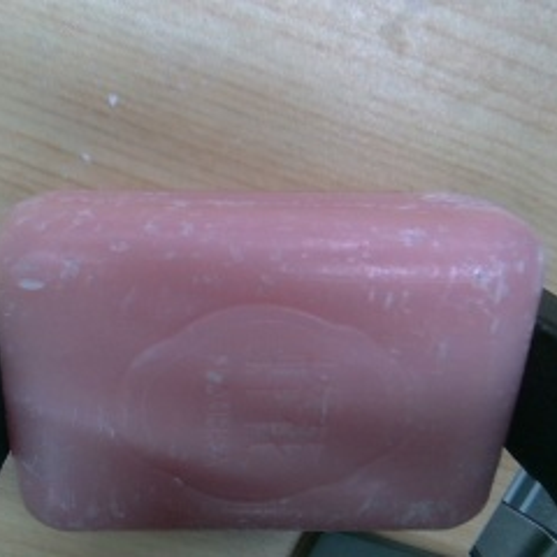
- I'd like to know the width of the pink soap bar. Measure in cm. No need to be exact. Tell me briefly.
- 5 cm or so.
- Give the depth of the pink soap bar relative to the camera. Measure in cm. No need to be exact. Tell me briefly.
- 7 cm from the camera.
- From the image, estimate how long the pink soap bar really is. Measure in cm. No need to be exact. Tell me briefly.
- Best guess, 7 cm.
